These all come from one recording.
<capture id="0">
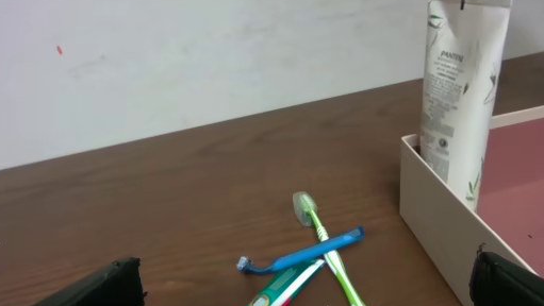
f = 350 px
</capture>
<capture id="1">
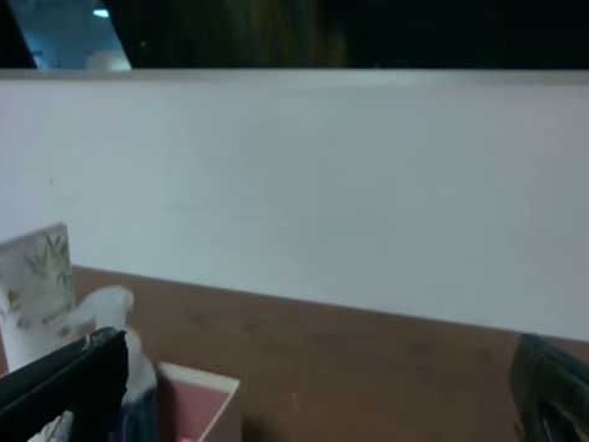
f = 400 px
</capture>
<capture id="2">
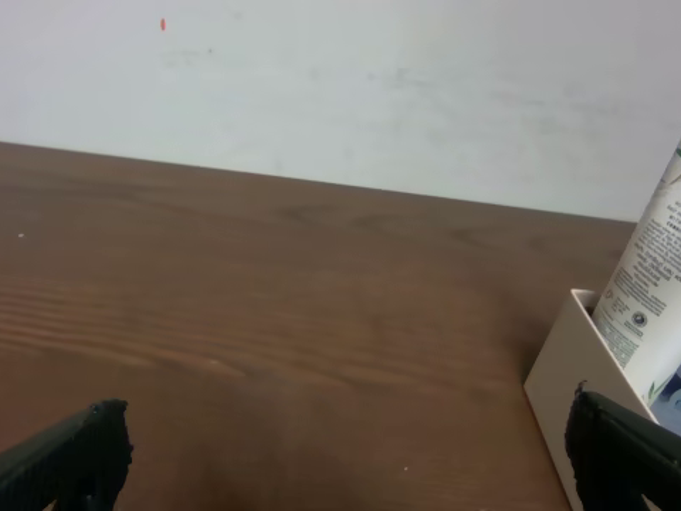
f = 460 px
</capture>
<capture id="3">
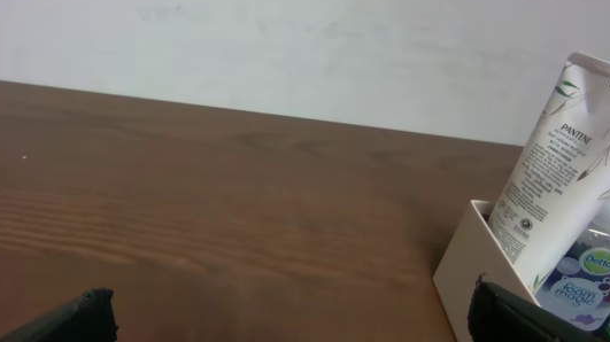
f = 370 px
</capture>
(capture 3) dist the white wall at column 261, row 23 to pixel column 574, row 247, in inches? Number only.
18.3
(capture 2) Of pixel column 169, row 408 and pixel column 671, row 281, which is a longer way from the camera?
pixel column 169, row 408
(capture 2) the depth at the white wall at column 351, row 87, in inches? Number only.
22.0
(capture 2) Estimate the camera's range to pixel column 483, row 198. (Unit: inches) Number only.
24.9
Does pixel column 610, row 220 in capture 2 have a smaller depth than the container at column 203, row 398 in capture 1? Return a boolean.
false
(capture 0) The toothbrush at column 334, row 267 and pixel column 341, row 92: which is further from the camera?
pixel column 341, row 92
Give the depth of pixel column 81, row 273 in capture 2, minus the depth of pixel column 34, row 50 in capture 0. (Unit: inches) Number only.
-5.6
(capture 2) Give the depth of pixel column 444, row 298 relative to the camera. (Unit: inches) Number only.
17.0
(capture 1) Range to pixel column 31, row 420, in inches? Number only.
2.7
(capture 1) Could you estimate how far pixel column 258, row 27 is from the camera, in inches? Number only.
26.9
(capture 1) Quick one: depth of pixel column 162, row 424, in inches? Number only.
14.3
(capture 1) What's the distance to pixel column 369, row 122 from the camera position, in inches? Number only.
22.7
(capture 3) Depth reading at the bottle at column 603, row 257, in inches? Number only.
10.7
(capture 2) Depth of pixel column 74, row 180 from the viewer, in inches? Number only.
21.2
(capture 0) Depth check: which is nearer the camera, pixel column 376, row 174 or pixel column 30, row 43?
pixel column 376, row 174
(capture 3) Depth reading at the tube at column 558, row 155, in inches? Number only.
9.5
